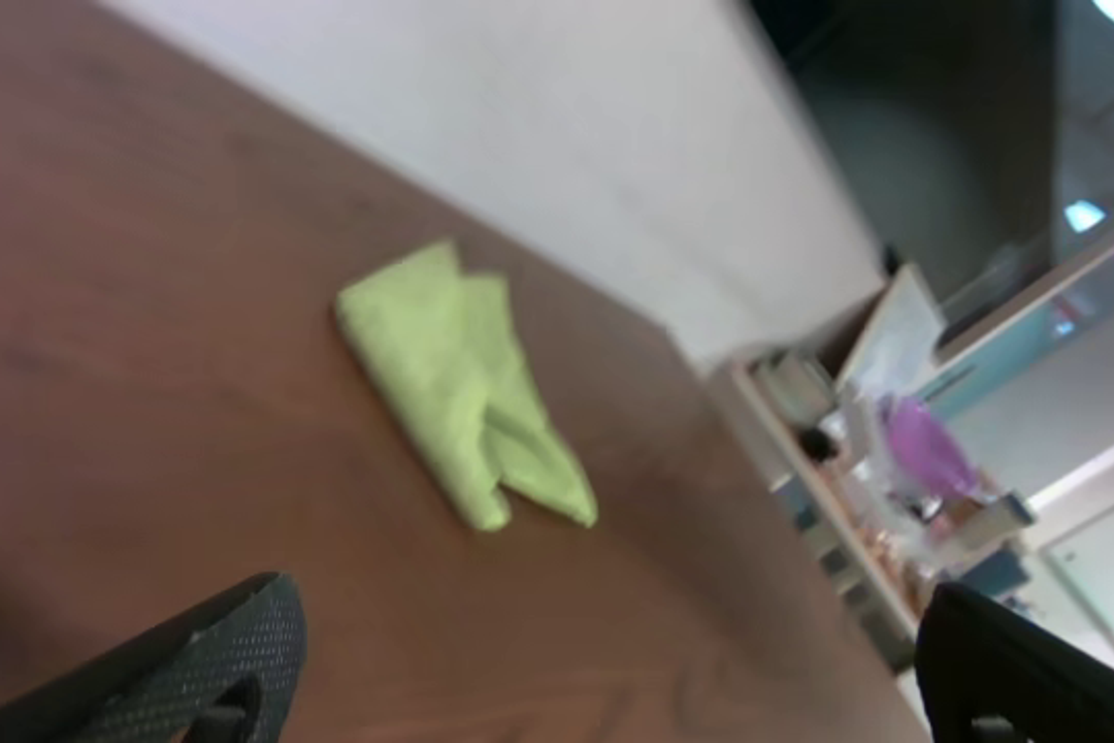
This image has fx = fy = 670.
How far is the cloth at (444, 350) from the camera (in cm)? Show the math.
Physical span ≈ 18.8 cm
Endpoints: (400, 260), (514, 489)
Span in the image = √((514 − 400)² + (489 − 260)²) = 256 px
Depth = focal length × physical span / span in the image = 670 × 18.8 / 256 = 49.2 cm
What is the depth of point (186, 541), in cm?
25.7
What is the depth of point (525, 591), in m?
0.40
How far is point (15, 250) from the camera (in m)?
0.28
